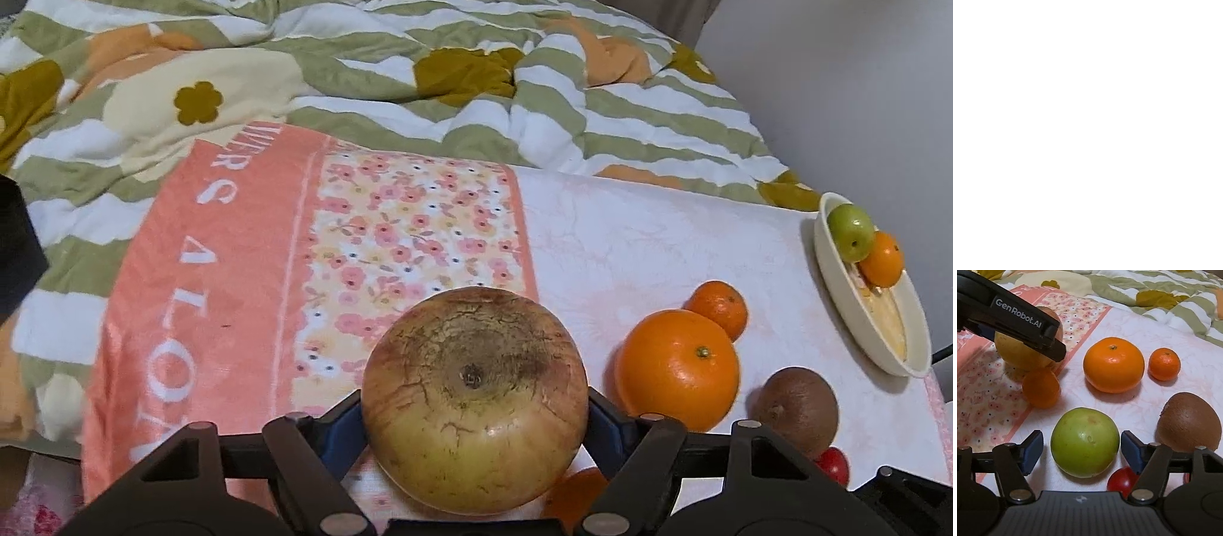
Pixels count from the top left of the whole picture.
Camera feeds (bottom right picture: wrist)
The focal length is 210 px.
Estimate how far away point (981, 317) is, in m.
0.112
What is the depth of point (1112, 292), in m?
0.659
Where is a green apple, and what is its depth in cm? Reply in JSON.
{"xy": [1085, 442], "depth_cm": 11.9}
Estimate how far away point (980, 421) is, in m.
0.189
